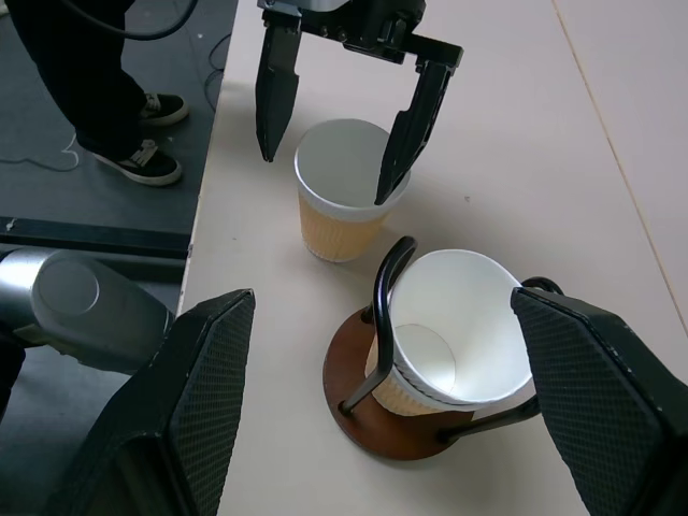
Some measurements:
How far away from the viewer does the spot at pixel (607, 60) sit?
0.515 m, roughly.
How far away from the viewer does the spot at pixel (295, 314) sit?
0.304 m, roughly.
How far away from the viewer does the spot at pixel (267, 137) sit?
0.239 m, roughly.
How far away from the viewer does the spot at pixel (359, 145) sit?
0.289 m, roughly.
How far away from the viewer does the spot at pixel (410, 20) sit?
0.200 m, roughly.
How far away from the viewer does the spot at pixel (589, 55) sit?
0.514 m, roughly.
